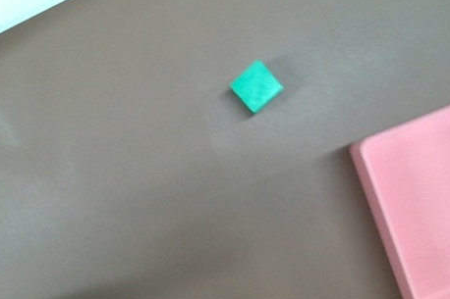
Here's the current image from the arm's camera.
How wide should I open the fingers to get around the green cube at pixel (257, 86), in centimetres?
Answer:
4.8 centimetres.
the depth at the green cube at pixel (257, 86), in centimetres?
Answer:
48.6 centimetres.
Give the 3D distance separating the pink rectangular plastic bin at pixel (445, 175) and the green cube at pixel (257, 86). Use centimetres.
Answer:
28.9 centimetres.
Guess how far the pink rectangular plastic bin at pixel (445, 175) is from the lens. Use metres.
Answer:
0.523 metres.
